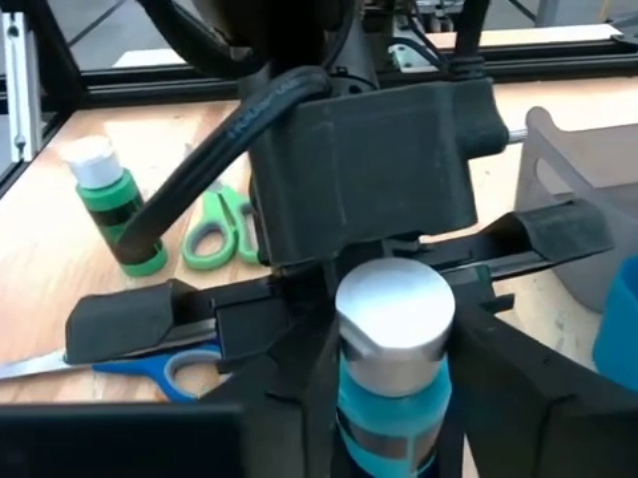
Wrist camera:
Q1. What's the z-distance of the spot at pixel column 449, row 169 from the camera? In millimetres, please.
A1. 94 mm

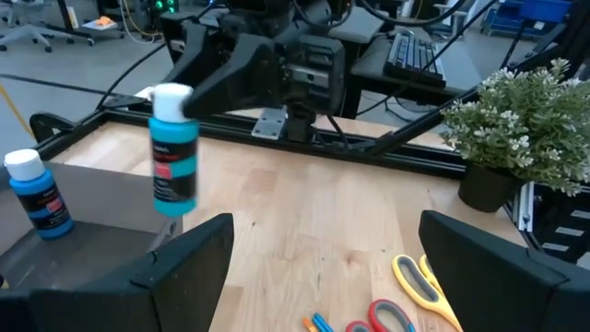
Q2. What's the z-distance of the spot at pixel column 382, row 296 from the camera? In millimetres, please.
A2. 326 mm

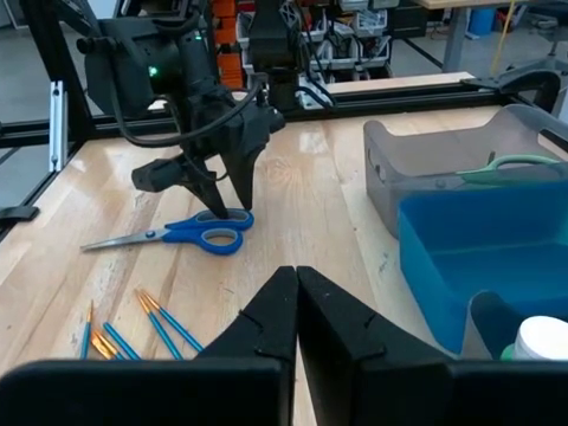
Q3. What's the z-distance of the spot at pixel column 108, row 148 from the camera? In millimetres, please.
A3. 633 mm

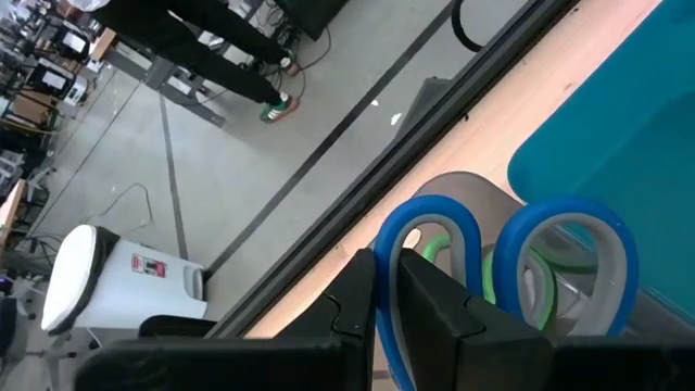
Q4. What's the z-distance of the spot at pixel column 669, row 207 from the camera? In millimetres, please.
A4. 180 mm

